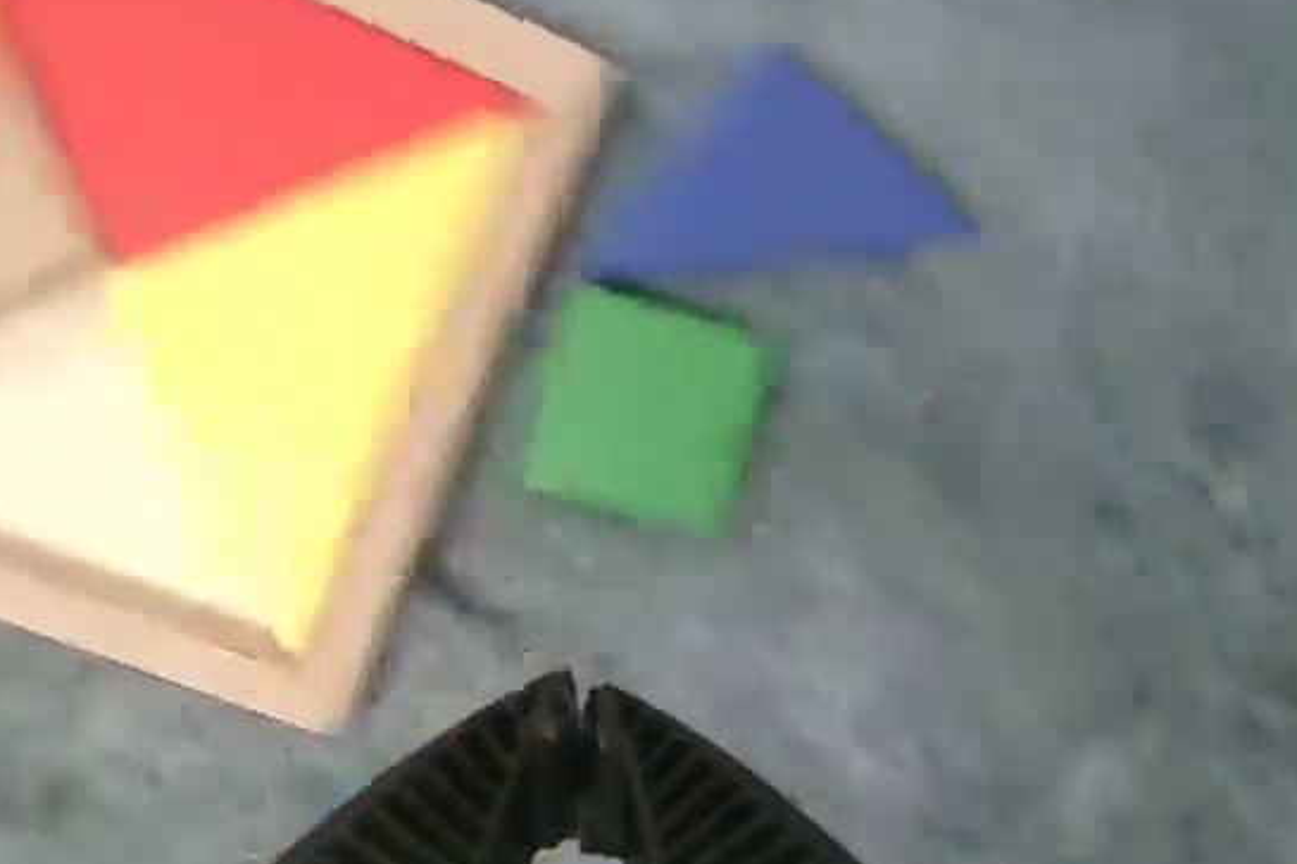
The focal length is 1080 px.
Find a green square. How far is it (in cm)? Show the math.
Pixel: (648, 408)
Endpoints: (539, 377), (752, 436)
Size in the image = √((752 − 539)² + (436 − 377)²) = 221 px
Real size ≈ 3.7 cm
Distance = focal length × real size ÷ size in the image = 1080 × 3.7 ÷ 221 = 18.1 cm
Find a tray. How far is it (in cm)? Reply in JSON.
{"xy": [377, 612], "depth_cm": 18.3}
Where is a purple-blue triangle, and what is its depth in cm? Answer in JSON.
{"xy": [777, 172], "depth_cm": 17.2}
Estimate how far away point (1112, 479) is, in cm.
19.0
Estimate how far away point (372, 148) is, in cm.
16.9
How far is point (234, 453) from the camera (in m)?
0.181
